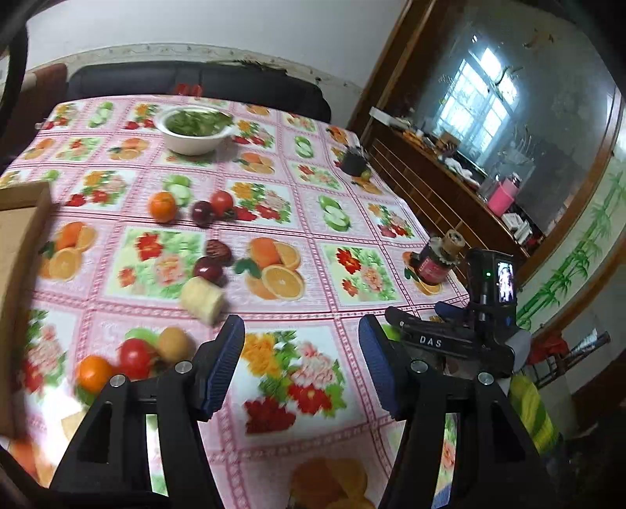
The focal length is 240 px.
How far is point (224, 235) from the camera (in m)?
0.274
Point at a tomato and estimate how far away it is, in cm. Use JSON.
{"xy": [222, 203], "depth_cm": 27.3}
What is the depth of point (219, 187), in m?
0.330
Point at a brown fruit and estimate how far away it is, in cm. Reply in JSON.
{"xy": [174, 343], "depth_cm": 15.2}
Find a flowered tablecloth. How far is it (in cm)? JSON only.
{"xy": [352, 219], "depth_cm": 39.1}
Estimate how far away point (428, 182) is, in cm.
92.8
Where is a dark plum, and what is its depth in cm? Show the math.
Location: (202, 212)
Opposite edges: (203, 200), (203, 228)
Size in pixels = 228 − 200 = 28 px
Actual size ≈ 3.2 cm
Depth = focal length × actual size / size in pixels = 240 × 3.2 / 28 = 27.4 cm
